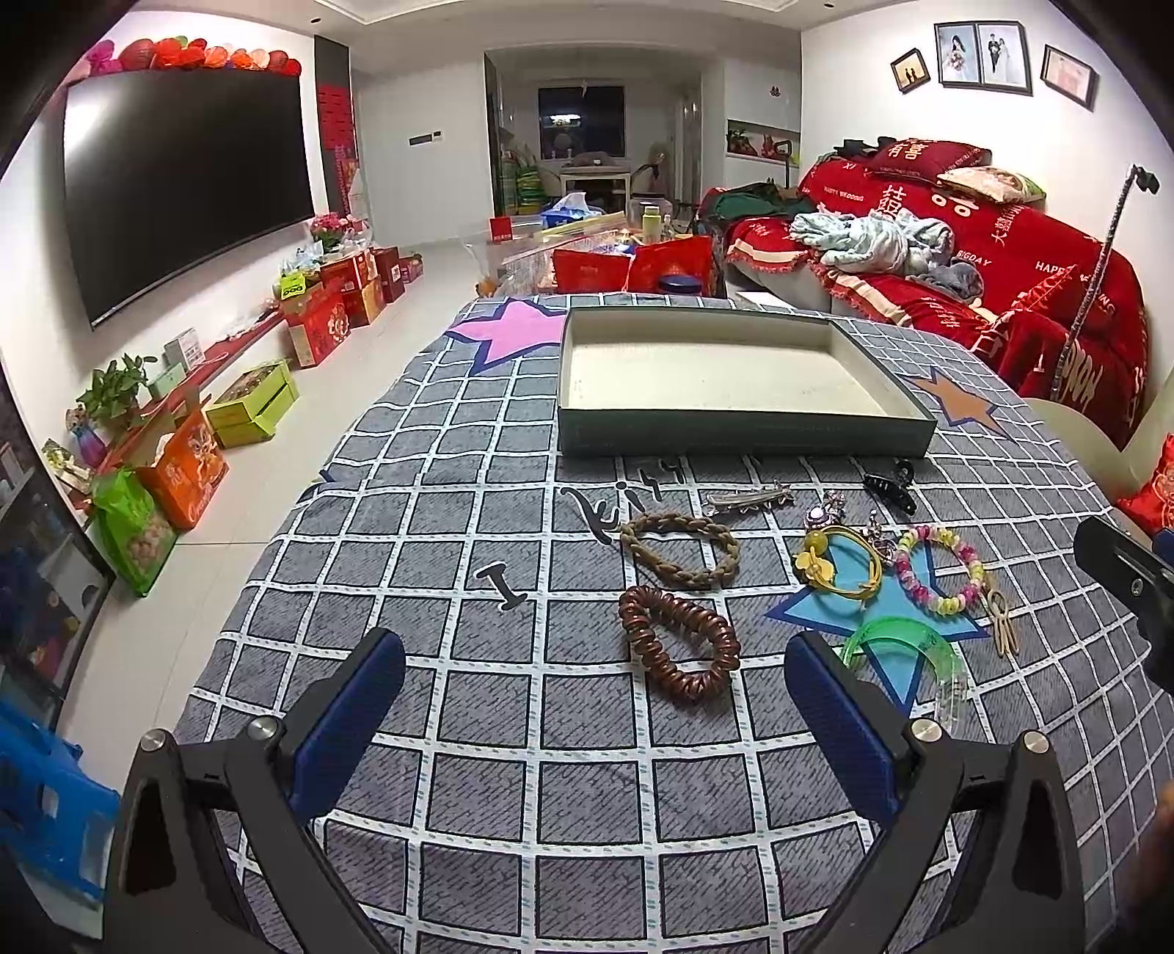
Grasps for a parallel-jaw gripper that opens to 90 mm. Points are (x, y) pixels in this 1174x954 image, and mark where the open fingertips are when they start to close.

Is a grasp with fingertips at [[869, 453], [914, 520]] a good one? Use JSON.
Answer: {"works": false, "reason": "blocked"}

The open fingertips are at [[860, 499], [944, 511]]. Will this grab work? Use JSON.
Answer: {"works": false, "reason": "slips"}

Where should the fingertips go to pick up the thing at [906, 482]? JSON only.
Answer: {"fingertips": [[847, 476], [930, 491]]}

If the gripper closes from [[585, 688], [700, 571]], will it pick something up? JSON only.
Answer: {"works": true}

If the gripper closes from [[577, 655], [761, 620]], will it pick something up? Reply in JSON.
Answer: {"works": true}

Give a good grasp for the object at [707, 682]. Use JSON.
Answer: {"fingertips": [[622, 684], [714, 603]]}

